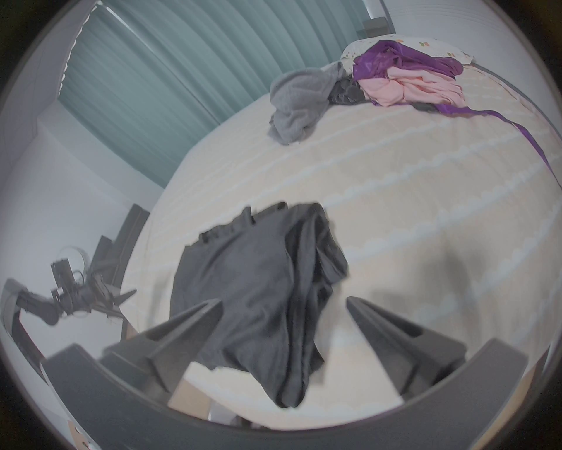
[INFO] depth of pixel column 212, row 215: 33.7 centimeters
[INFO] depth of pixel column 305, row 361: 11.0 centimeters
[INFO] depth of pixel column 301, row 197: 22.3 centimeters
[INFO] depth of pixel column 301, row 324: 12.9 centimeters
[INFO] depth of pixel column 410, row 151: 16.1 centimeters
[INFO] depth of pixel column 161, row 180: 198.5 centimeters
